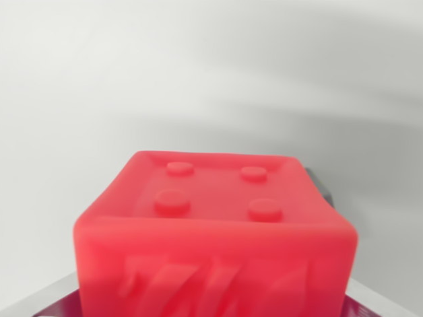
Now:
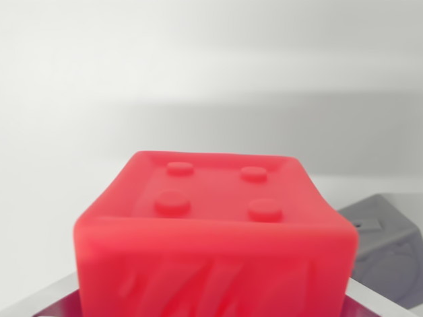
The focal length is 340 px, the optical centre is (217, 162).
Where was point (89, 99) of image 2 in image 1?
[44, 25]
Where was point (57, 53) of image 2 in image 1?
out of view
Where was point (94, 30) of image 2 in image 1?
out of view
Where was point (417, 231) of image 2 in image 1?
[329, 197]
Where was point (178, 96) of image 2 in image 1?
[132, 38]
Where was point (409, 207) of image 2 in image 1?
[335, 186]
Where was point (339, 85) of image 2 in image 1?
[286, 56]
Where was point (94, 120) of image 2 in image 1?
[46, 47]
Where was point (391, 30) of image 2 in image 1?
[341, 12]
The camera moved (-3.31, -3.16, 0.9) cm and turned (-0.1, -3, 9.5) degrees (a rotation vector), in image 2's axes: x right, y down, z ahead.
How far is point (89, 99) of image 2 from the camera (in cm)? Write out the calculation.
Match in image 1: (44, 25)
Lens distortion: small
Without the rotation = (44, 25) rotated by (0.1, 3, -9.5) degrees = (46, 56)
Shift in x = 46 - 89 = -43 px
Pixels from centre = 46 - 217 = -171 px
Depth = (focal length * move right - pixels from centre * move ahead) / shift = (340 * (-3.31) - (-171) * 0.9) / (-43) = (-1125.4 - (-153.9)) / (-43) = -971.5 / (-43) = 22.6 cm
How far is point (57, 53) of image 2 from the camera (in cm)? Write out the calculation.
Match in image 1: out of view, so can't triangulate
Estimated depth ~ 22.3 cm
